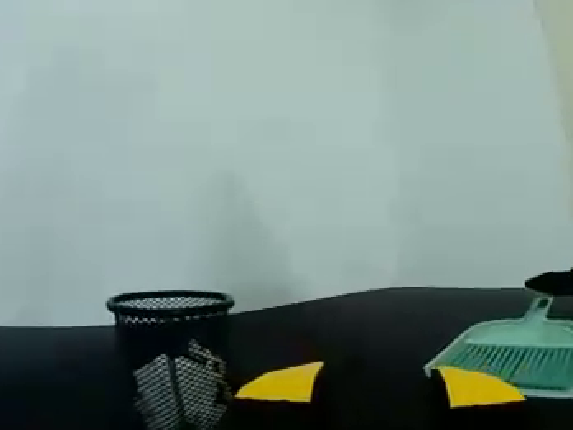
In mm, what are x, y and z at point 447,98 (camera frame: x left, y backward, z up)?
(-429, -847, 327)

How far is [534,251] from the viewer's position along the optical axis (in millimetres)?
647

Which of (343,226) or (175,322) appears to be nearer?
(175,322)

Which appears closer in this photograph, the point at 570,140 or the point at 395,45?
the point at 570,140

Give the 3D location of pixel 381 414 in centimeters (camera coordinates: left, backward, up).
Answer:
(-6.1, -22.0, -14.7)

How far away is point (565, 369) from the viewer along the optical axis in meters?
0.21

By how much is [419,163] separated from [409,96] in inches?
8.50

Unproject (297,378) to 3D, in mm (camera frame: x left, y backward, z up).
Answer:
(-1, -98, -49)

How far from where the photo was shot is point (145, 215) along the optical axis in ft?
1.95

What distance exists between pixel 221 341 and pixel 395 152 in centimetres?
90.2

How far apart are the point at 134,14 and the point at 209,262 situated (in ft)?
1.70

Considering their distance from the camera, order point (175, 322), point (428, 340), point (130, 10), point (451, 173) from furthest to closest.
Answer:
point (451, 173), point (130, 10), point (428, 340), point (175, 322)

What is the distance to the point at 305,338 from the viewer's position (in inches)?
18.08

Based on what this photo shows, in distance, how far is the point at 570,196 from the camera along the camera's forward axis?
22.67 inches

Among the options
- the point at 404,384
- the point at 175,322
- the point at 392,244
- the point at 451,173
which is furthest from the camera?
the point at 392,244

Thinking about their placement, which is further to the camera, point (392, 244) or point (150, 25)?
point (392, 244)

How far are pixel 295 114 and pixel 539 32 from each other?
655 mm

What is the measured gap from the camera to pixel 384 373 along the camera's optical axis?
0.30m

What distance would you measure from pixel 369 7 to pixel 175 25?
69.8 cm

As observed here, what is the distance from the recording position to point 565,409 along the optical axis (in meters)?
0.15

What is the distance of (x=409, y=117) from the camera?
95.5 cm

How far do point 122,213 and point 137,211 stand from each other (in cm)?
2.9

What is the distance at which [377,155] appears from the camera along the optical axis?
38.53 inches
